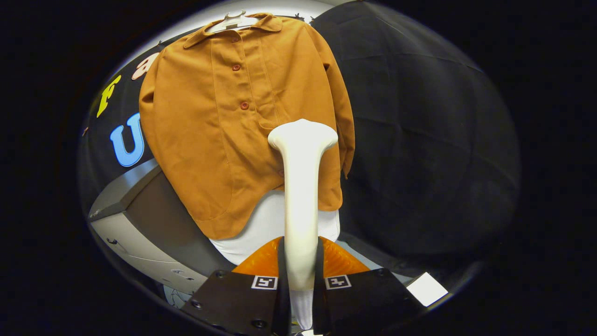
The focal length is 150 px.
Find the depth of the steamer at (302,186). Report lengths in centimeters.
That's 13 cm.

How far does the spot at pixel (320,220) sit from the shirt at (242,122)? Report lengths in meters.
That's roughly 0.32 m.

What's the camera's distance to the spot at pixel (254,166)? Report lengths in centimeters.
Somewhere near 28 cm.

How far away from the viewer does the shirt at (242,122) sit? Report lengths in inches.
Depth: 10 in.

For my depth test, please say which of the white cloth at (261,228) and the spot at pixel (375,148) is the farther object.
The spot at pixel (375,148) lies farther out.

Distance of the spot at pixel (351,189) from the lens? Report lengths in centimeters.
That's 85 cm.

